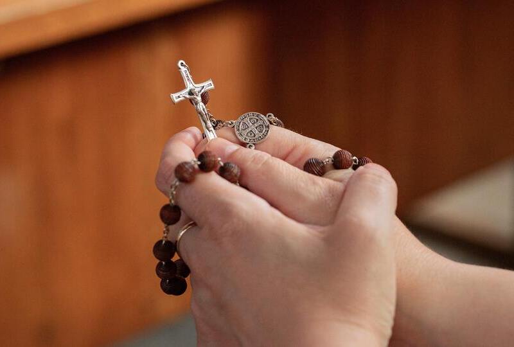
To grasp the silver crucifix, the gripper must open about 0.02 m.
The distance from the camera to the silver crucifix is 0.55 m.
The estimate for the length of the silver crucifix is 0.04 m.
